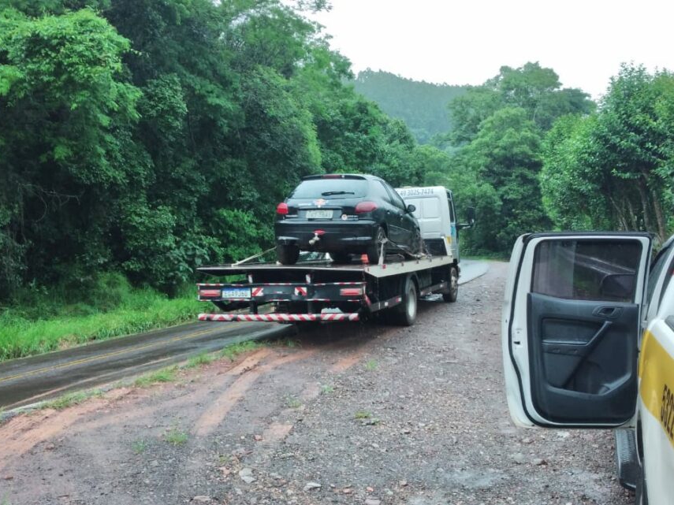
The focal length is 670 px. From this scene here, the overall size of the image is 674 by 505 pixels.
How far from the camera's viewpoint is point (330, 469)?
5.12 meters

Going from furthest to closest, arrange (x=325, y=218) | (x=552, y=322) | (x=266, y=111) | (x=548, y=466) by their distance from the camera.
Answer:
(x=266, y=111)
(x=325, y=218)
(x=548, y=466)
(x=552, y=322)

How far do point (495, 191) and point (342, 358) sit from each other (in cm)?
4682

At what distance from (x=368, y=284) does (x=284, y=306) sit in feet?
4.72

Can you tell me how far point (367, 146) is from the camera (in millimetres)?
33160

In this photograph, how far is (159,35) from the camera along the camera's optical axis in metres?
18.7

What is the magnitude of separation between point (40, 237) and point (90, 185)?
181cm

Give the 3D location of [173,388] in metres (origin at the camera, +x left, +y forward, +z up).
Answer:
(1.79, 7.41, -1.49)

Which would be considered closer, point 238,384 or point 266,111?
point 238,384

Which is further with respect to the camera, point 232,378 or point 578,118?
point 578,118

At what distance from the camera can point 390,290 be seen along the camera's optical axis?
1083 centimetres

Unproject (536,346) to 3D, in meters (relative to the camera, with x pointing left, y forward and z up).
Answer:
(-1.27, 4.27, -0.60)

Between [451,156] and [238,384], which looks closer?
[238,384]

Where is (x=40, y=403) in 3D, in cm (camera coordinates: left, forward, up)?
(298, 686, -152)

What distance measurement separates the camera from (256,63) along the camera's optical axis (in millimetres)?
23610

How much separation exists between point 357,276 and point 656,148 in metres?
13.1

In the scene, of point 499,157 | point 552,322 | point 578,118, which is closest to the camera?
point 552,322

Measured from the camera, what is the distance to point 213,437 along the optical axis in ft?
18.9

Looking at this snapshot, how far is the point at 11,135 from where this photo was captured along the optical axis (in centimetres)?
1387

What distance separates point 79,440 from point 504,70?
74484 mm

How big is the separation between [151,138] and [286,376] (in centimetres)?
1384

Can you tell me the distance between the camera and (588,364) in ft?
13.7

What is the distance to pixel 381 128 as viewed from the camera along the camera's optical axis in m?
39.9
